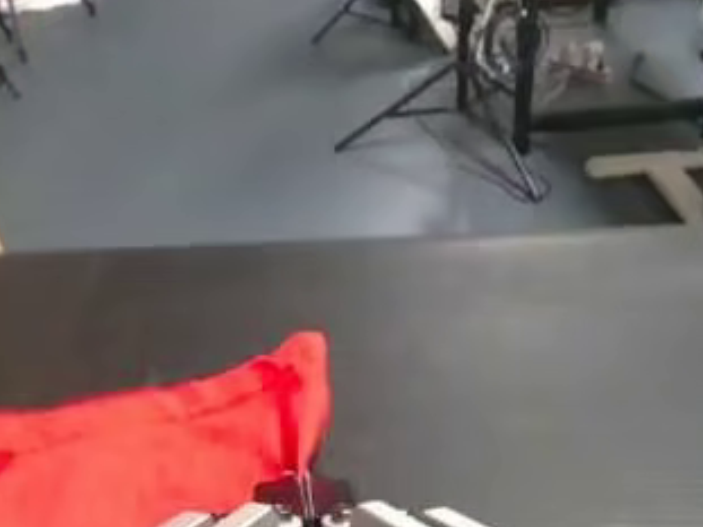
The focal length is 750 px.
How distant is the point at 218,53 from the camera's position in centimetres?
310.1

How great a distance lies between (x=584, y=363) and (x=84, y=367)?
18.6 cm

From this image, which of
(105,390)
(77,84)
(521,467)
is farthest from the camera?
(77,84)

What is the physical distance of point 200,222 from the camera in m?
1.99

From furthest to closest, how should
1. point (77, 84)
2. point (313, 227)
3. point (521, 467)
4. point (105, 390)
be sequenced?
point (77, 84)
point (313, 227)
point (105, 390)
point (521, 467)

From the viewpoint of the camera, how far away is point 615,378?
25.8 cm

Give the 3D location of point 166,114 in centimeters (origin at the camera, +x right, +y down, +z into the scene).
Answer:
(-66.0, -52.6, 261.8)

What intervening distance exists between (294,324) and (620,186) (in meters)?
1.75

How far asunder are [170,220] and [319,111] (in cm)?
71.8

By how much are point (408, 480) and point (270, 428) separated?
0.05 m

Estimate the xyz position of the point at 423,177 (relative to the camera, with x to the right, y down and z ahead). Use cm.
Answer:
(18.6, -22.6, 204.8)

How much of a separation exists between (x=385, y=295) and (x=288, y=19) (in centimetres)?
326.6

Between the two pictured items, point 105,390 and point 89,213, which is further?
point 89,213

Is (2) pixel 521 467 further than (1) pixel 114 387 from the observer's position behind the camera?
No

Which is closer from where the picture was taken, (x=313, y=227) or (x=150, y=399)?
(x=150, y=399)

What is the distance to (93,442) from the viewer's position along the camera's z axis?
24.8cm

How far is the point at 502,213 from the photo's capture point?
6.080ft

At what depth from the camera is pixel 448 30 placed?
109.98 inches

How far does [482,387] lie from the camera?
259mm

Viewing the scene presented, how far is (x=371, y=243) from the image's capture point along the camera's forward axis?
1.107 feet

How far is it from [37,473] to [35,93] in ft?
9.91

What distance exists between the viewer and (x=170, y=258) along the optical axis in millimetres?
341

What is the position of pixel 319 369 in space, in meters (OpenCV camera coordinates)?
(-0.011, 0.036, 0.253)
